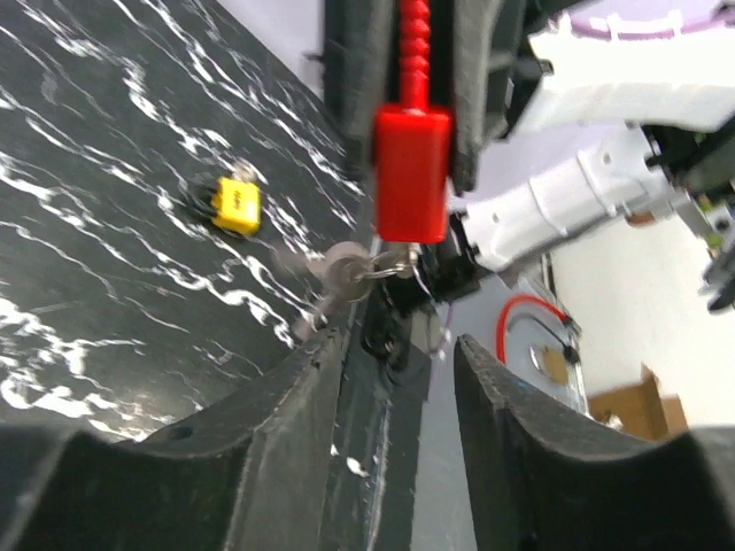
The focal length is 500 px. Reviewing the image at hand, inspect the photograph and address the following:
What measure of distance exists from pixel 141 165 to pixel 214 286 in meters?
0.12

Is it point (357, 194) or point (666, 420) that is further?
point (666, 420)

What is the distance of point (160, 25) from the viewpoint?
1.810 feet

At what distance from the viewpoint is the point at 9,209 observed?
363 mm

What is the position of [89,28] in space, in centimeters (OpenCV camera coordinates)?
(-26.0, -23.2, 48.3)

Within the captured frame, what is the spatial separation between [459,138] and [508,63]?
2.73 inches

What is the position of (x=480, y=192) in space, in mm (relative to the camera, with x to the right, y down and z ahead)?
(198, -145, 857)

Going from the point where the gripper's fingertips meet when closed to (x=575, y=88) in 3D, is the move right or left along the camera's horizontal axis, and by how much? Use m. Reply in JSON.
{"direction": "right", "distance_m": 0.121}

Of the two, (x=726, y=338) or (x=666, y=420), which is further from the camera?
(x=726, y=338)

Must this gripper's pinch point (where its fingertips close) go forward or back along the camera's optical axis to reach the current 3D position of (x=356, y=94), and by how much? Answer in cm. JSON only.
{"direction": "back", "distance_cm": 3.3}

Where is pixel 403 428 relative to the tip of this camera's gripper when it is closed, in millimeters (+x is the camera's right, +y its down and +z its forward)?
(33, 151, 398)

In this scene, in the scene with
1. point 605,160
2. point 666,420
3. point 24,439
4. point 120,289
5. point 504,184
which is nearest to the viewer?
point 24,439

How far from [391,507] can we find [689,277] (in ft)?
8.65

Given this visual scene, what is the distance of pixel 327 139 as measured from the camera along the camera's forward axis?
69.2 cm

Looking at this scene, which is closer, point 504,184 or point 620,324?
point 504,184

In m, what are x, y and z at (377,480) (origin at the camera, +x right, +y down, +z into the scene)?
(0.010, 0.204, 0.492)

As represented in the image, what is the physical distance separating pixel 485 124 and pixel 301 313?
37.9 centimetres

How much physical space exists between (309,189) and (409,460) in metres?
0.34

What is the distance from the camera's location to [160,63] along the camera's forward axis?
1.727 ft

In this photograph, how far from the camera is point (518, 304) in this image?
893 millimetres

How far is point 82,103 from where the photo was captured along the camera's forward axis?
1.447ft

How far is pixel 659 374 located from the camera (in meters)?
2.34

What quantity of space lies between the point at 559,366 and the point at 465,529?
453 mm

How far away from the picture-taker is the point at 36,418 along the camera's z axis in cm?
31.9

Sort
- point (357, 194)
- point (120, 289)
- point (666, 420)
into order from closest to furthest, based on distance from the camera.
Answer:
point (120, 289), point (357, 194), point (666, 420)

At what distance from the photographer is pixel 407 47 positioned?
0.11m

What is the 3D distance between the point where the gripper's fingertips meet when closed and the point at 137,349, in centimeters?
29.7
